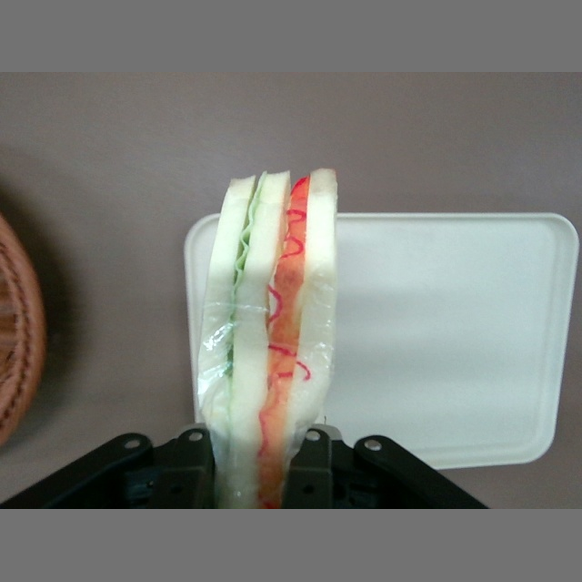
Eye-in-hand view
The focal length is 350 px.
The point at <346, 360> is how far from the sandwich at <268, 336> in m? 0.246 m
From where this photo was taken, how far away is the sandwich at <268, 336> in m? 0.119 m
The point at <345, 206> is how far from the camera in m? 0.328 m
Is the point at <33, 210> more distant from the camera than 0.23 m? yes
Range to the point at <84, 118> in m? 0.296 m
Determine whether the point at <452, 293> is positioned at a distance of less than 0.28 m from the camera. no
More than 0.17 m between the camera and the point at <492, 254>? yes
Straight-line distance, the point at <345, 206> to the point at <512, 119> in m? 0.177 m
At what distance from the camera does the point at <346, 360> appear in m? 0.352 m
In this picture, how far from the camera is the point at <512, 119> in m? 0.329 m
